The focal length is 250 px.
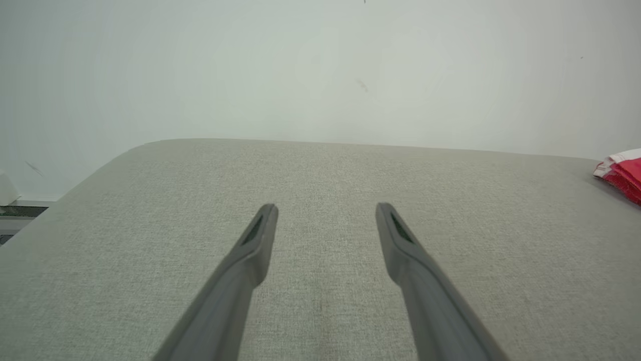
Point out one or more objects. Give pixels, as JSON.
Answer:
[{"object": "garment", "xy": [620, 173]}]

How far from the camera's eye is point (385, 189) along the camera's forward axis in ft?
0.991

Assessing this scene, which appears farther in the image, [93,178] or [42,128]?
[42,128]

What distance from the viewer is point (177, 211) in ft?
0.855

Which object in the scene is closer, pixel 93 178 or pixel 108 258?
pixel 108 258

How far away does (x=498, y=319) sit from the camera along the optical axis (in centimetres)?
17.9

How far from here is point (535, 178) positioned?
0.351 meters

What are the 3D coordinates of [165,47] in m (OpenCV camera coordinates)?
(-0.323, -0.263, 0.519)

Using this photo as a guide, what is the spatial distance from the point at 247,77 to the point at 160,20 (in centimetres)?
20.1

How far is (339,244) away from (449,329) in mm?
173

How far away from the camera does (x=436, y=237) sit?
0.778 ft

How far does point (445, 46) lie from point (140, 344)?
0.675 metres

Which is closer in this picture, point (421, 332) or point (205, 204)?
point (421, 332)

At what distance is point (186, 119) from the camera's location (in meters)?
0.597

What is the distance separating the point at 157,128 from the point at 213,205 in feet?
1.518

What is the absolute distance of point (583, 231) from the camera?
0.256 metres

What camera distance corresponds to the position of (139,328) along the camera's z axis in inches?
6.36

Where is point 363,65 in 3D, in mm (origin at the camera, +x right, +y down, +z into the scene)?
(103, -235, 549)
